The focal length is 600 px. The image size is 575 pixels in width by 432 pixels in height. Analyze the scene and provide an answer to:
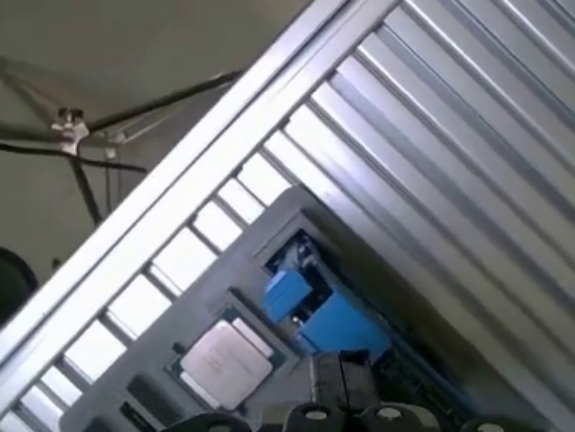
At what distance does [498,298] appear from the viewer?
1.174 ft

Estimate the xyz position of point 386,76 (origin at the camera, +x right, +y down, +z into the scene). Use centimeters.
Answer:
(5.9, -8.4, 35.5)

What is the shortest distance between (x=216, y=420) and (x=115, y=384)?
0.259 metres

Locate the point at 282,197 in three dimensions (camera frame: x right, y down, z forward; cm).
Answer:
(-0.3, -1.1, 35.2)

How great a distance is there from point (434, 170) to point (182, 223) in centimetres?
15.4

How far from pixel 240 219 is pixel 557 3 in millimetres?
231

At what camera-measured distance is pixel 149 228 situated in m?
0.360

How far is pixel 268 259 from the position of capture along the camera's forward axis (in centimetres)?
34.9

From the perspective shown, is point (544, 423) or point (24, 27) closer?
point (544, 423)

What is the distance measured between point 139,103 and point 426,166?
0.896 meters

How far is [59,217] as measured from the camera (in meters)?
1.173

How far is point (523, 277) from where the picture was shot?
35.7 cm

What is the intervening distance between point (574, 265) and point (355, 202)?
0.137 meters

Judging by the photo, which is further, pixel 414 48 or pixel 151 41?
pixel 151 41

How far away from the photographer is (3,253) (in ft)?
3.805

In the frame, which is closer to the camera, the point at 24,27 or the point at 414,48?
the point at 414,48

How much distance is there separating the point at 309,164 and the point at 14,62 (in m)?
1.003

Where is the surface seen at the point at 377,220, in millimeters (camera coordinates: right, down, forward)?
(54, 3, 358)

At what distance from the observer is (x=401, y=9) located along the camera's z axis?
0.354 metres

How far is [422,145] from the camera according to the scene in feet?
1.167

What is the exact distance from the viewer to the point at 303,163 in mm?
357
